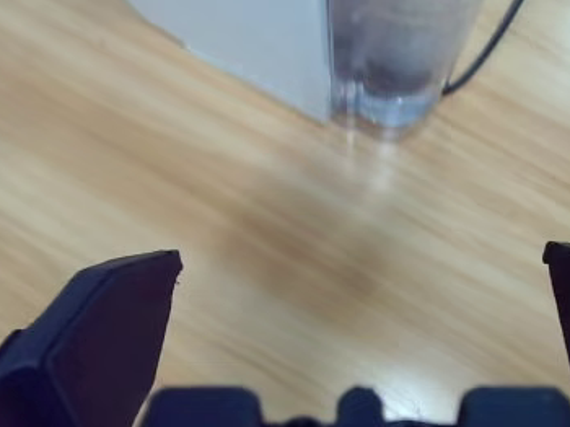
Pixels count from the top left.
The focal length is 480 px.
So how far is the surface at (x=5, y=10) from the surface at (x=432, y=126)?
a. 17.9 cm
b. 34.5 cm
b.
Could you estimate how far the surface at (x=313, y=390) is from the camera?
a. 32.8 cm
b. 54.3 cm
a.
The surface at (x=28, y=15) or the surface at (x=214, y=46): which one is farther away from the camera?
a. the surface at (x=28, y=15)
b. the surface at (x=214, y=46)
a.
